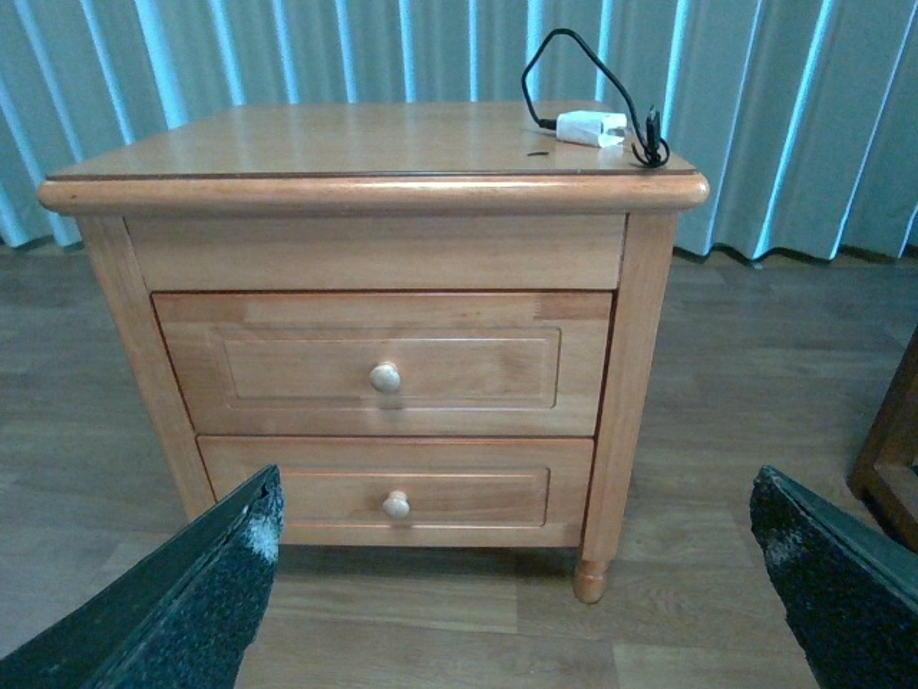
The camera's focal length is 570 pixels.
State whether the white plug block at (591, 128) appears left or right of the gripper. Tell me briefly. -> Right.
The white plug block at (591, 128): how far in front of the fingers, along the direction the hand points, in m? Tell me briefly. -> Still 0.425m.
